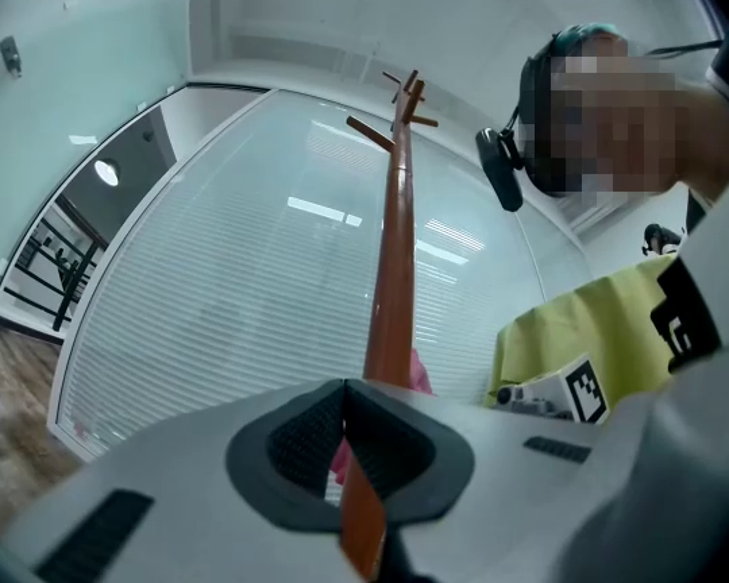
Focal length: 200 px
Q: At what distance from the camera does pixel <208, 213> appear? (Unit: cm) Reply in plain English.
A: Seen from the camera, pixel <208, 213> lies at a depth of 54.8 centimetres.
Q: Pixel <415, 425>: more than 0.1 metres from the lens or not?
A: no
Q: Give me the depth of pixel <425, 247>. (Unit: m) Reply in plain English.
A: Measured from the camera, pixel <425, 247> is 0.796 metres away.
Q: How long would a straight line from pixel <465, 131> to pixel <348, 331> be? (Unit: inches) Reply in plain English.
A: A string stretched from pixel <465, 131> to pixel <348, 331> would measure 91.9 inches.
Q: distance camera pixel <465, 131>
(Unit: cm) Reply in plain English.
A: In camera coordinates, pixel <465, 131> has a depth of 166.9 centimetres.
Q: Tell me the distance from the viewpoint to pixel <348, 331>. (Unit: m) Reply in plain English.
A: From the lens, pixel <348, 331> is about 0.574 metres away.
